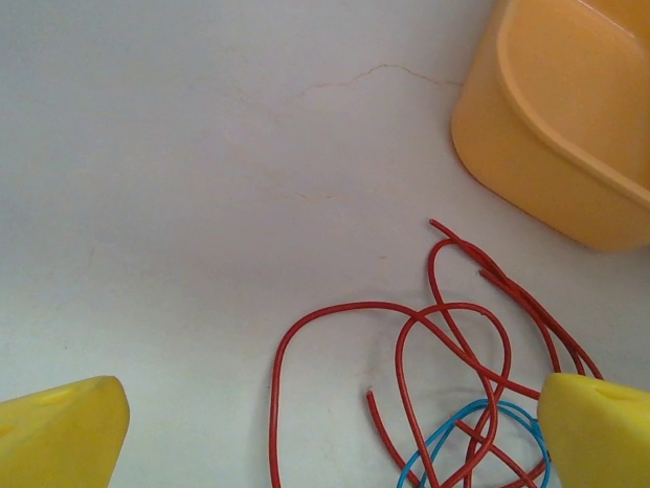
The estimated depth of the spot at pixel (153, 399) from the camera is 162 mm.
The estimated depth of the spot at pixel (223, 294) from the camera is 183 mm.
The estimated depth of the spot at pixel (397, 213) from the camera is 223 mm.
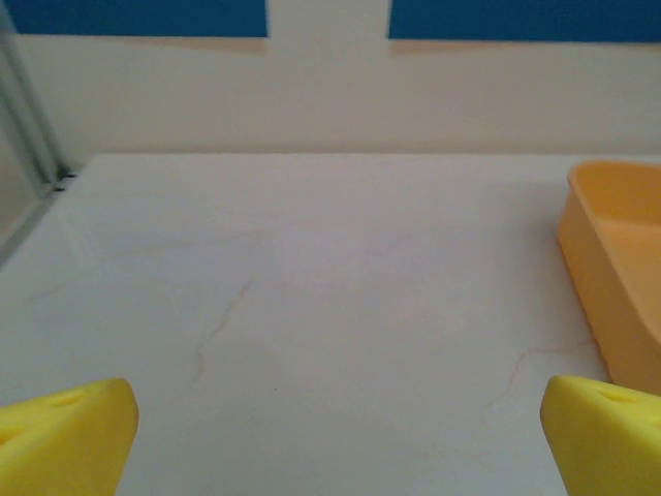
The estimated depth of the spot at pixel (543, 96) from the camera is 474 mm.
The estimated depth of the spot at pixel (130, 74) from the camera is 432 mm.
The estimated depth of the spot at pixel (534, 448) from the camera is 231 mm.
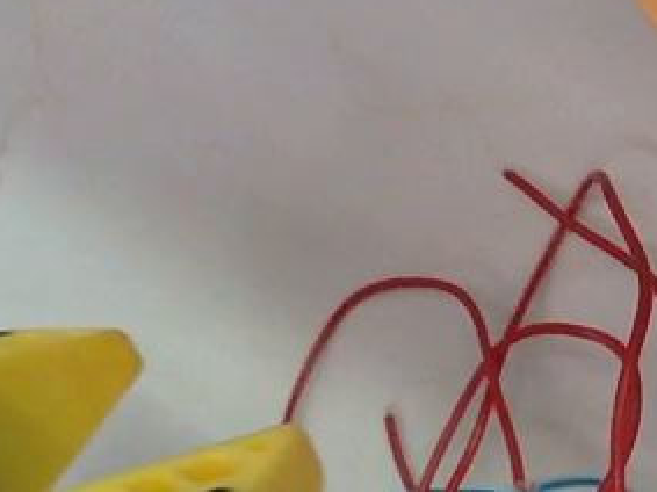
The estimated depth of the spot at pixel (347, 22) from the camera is 327 mm.
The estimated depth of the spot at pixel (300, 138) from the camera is 330 mm.
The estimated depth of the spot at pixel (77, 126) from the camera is 389 mm.
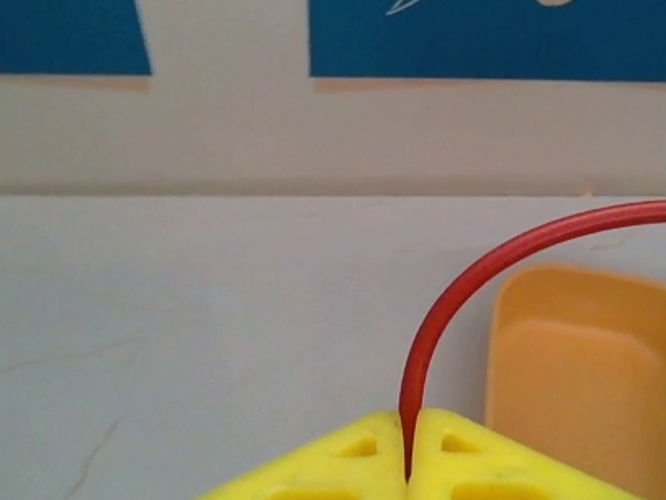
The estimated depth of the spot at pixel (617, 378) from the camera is 487 mm.
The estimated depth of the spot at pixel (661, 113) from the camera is 550 mm.
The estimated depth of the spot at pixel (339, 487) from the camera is 73 mm.
